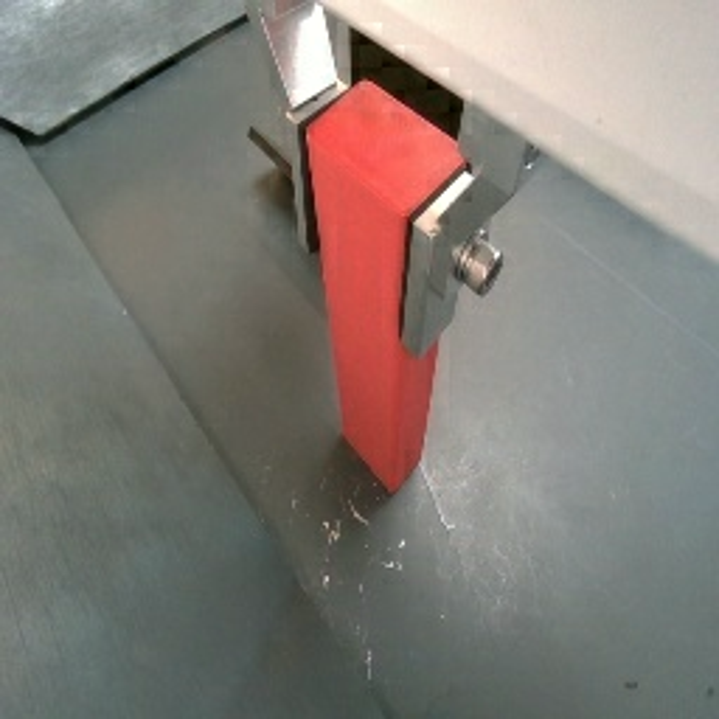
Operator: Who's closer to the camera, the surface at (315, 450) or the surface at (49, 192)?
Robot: the surface at (315, 450)
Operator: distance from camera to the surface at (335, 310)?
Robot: about 16.6 cm
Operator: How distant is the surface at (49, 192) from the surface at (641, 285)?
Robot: about 41.8 cm
